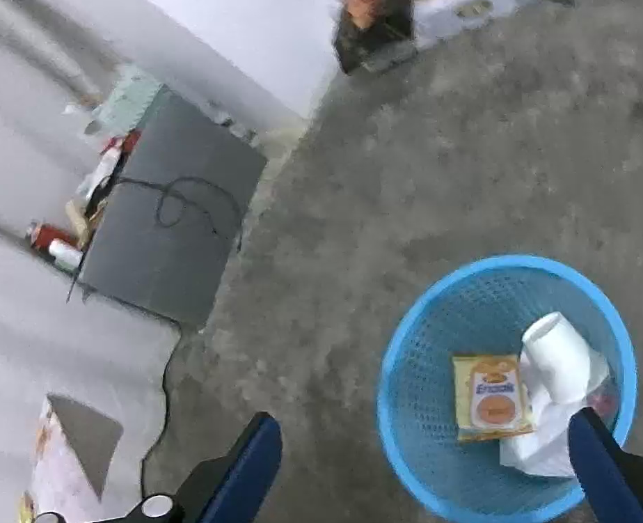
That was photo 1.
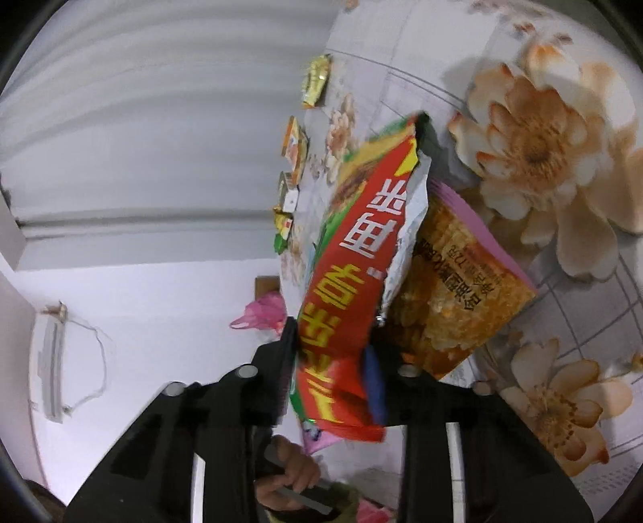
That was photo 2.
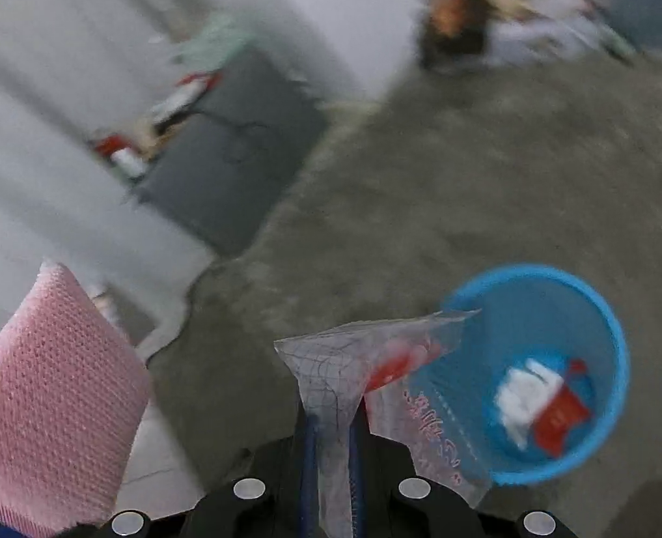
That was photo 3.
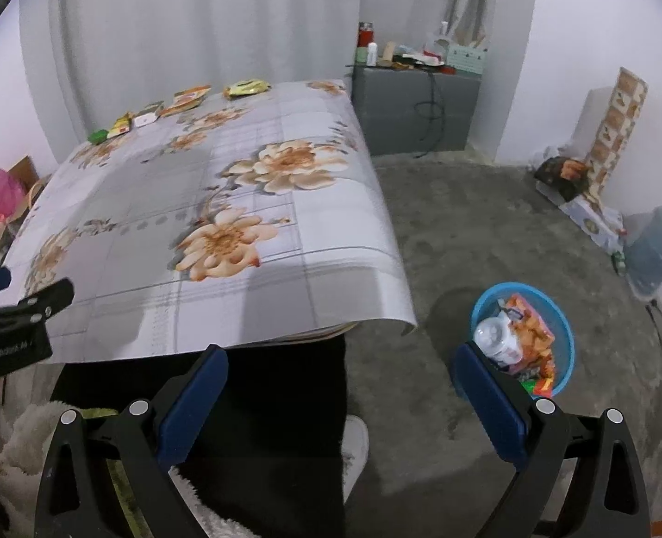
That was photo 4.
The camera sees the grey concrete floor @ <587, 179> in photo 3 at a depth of 63 cm.
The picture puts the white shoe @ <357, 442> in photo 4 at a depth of 48 cm.
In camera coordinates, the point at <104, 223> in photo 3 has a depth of 105 cm.
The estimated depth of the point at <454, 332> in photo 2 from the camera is 10 cm.
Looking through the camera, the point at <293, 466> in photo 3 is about 8 cm away.
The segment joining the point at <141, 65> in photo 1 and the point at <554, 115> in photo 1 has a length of 108 cm.
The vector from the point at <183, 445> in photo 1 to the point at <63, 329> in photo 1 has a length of 47 cm.
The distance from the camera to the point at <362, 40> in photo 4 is 91 cm.
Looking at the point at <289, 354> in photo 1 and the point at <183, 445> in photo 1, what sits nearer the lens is the point at <289, 354> in photo 1.
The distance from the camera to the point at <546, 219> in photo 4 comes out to 94 cm.
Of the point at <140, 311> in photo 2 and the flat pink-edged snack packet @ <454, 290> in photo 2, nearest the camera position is the flat pink-edged snack packet @ <454, 290> in photo 2.
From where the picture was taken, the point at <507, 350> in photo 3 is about 49 cm away.
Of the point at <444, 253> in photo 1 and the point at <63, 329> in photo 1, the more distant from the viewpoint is the point at <63, 329> in photo 1.
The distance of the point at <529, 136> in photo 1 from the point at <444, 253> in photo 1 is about 25 cm.
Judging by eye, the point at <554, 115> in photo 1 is 61 cm from the camera.
